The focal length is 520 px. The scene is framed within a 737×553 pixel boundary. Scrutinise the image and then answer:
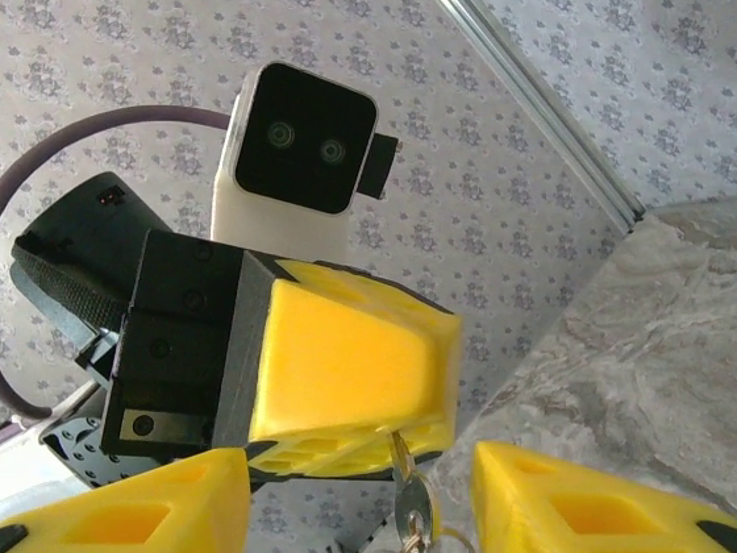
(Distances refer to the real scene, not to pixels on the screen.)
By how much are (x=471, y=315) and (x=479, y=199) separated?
0.615ft

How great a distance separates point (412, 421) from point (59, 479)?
0.29m

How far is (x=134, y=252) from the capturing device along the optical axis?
0.694ft

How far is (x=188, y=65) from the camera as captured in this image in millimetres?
705

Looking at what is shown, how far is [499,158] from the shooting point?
2.762 ft

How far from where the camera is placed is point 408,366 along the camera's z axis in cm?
9.3

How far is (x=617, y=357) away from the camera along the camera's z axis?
64.0cm

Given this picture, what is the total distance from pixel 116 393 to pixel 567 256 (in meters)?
0.85

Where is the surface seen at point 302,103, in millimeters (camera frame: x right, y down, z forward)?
(-21, -56, 165)

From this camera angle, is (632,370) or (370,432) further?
(632,370)

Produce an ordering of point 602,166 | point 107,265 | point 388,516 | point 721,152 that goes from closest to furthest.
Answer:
point 107,265
point 721,152
point 388,516
point 602,166

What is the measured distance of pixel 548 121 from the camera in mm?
848

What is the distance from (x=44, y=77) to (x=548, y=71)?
28.47 inches

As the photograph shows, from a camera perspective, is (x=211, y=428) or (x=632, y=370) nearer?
(x=211, y=428)

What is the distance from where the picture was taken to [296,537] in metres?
0.77

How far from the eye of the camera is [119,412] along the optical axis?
0.15m

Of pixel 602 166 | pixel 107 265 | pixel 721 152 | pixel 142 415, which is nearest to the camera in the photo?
pixel 142 415

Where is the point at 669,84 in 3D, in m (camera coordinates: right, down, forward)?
(0.388, -0.248, 0.668)

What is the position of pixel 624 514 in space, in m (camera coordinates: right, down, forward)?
(0.035, 0.033, 0.071)

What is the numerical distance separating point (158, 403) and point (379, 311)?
0.09m

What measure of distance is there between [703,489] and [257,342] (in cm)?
48.6

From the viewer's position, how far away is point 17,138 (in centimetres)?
64.8

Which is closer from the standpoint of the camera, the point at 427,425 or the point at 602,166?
the point at 427,425
